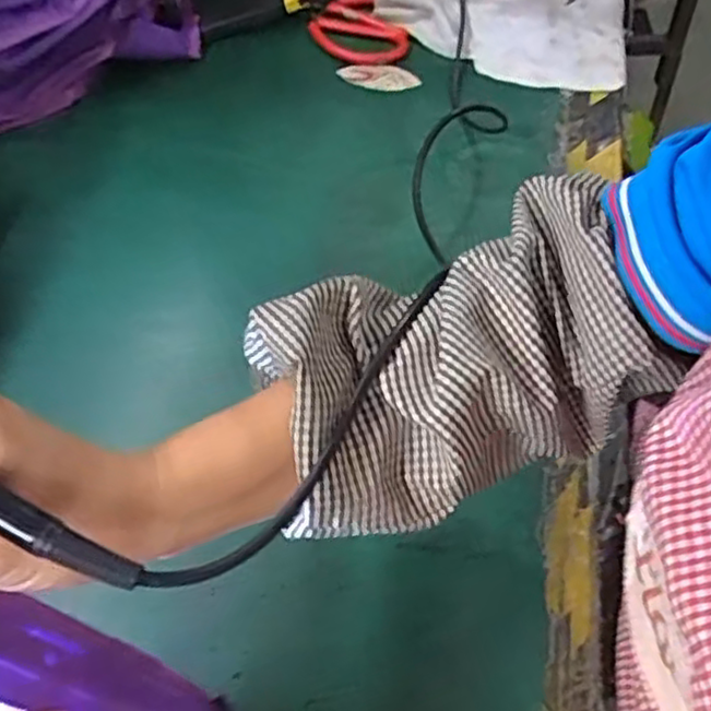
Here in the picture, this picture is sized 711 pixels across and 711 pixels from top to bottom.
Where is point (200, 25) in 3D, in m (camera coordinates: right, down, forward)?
(-0.145, -0.311, 0.749)

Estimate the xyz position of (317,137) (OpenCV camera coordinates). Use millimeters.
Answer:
(-32, -190, 683)

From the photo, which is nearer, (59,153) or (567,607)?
(567,607)

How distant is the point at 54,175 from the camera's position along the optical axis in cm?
62.7

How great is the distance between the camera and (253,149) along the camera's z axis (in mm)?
672

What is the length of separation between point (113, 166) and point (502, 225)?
0.32m

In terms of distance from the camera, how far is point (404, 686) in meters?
0.40

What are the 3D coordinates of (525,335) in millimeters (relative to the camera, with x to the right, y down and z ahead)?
(72, -8, 318)

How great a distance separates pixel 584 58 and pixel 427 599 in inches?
21.12

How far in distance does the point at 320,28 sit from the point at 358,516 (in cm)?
60.2

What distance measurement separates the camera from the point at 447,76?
0.70 meters

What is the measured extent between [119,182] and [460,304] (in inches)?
16.05

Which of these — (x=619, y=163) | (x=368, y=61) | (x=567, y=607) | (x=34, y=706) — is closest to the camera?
(x=34, y=706)

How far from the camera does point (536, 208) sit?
1.125 ft

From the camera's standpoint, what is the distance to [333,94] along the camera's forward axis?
0.71m

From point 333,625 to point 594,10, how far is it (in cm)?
66.3

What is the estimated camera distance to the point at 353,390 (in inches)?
12.08

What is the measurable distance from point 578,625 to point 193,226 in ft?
1.35

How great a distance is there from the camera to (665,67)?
1332 millimetres

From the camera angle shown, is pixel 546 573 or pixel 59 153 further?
pixel 59 153

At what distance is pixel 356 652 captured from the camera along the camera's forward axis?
407 mm

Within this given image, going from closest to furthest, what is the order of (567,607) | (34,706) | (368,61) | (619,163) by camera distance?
(34,706)
(567,607)
(619,163)
(368,61)

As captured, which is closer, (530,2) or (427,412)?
(427,412)
